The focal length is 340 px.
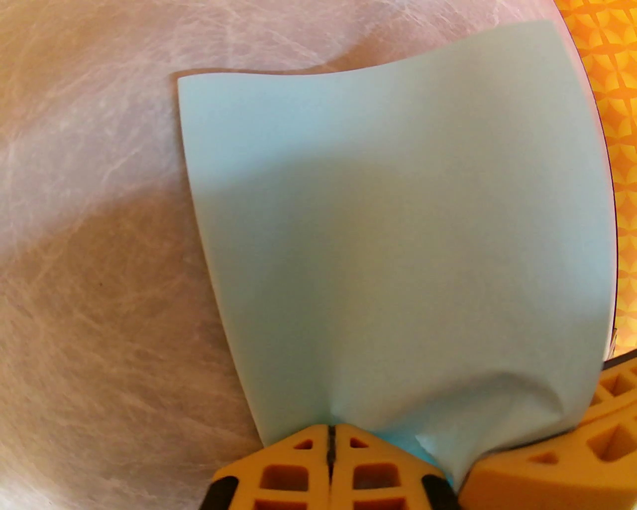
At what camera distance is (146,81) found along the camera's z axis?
2.37 inches

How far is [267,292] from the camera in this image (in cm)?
7.7

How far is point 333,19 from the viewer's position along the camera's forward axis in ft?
0.272

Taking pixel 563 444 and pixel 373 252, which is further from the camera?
pixel 373 252

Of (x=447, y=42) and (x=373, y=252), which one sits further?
(x=447, y=42)

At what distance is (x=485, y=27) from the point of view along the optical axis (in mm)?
128

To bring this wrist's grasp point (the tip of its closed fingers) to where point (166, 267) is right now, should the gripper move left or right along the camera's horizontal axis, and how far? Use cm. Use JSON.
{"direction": "left", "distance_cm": 2.8}

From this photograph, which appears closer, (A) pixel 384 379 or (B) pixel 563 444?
(B) pixel 563 444

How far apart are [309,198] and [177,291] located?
0.121 ft

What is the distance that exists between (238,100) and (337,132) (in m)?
0.026

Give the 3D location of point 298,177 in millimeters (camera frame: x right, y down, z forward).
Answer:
(-5, -21, 76)

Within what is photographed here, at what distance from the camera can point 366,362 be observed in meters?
0.084

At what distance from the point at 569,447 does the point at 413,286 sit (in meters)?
0.056

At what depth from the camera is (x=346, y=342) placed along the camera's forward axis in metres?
0.084

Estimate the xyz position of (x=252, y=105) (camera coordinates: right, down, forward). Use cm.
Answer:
(-1.6, -3.8, 7.1)

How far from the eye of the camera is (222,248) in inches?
2.87

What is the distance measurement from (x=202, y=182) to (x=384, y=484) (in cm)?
8.4

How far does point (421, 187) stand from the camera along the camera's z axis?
0.081 metres

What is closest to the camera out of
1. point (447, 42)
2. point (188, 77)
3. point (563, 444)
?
point (563, 444)

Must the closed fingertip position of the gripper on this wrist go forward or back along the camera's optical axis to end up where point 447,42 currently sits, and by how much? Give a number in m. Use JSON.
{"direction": "forward", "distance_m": 0.018}

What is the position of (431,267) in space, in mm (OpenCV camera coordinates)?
(29, 0, 83)

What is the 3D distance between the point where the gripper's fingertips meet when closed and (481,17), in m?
0.213

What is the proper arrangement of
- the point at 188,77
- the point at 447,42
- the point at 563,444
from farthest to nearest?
the point at 447,42 > the point at 188,77 > the point at 563,444

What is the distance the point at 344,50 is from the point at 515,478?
11.4 cm

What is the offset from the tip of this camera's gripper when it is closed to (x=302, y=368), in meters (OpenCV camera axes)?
(0.001, -0.020, -0.010)

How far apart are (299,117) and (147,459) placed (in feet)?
0.311

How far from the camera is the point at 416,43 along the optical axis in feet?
0.330
